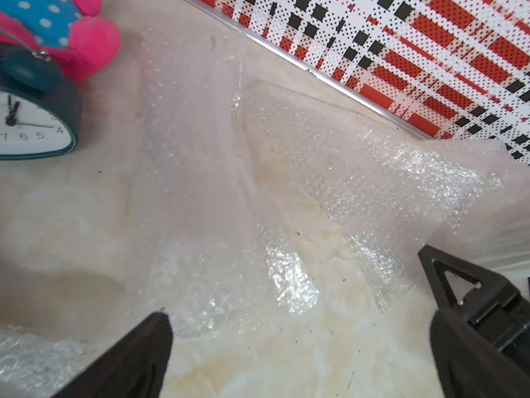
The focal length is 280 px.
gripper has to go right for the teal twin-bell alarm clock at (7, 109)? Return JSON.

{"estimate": false}

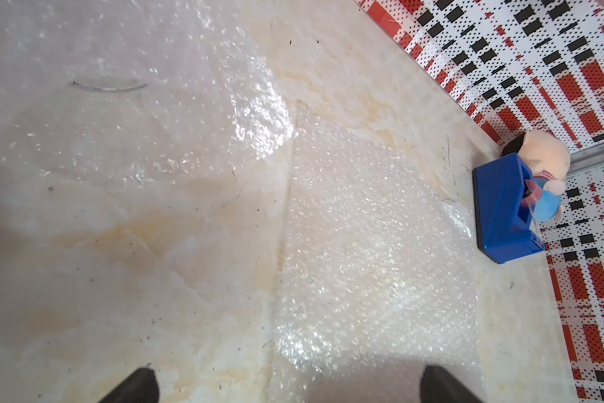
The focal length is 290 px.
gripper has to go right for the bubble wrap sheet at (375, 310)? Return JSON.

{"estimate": true}

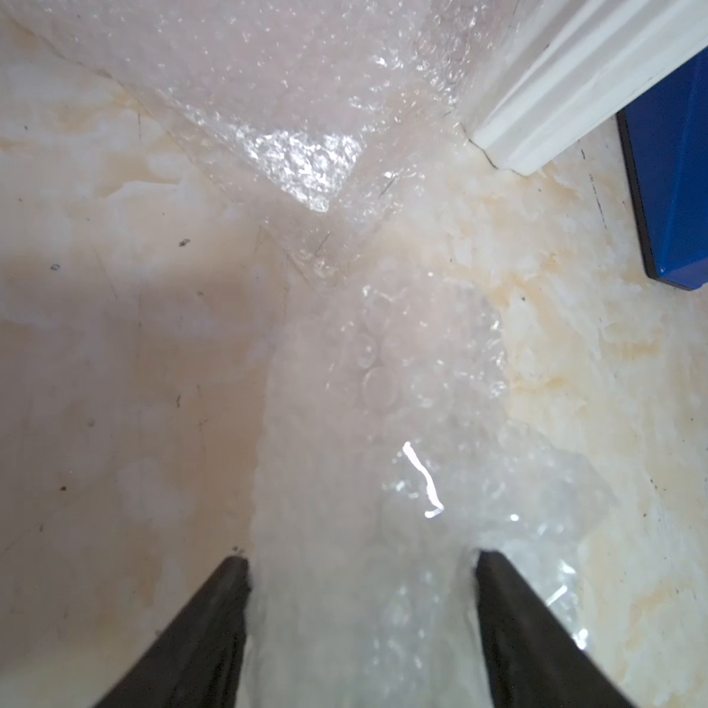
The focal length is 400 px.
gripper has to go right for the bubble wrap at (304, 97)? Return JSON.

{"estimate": false}

